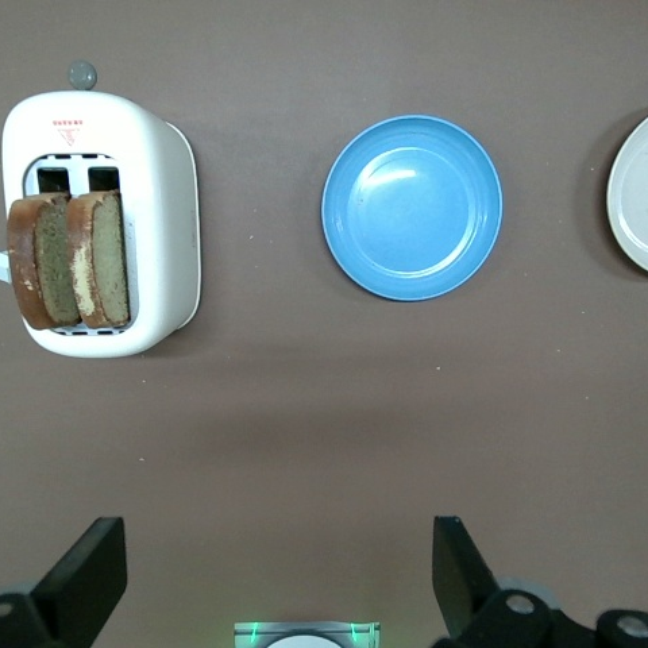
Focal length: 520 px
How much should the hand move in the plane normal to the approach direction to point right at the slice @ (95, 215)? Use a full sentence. The in-plane displacement from the gripper axis to the slice @ (95, 215) amounts to 150 millimeters left and 127 millimeters up.
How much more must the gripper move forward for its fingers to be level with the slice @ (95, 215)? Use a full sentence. Only counting the approach direction, the slice @ (95, 215) is forward of the fingertip plane by 229 millimeters.
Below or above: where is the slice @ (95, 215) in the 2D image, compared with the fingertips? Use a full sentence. The slice @ (95, 215) appears above the fingertips in the 2D image.
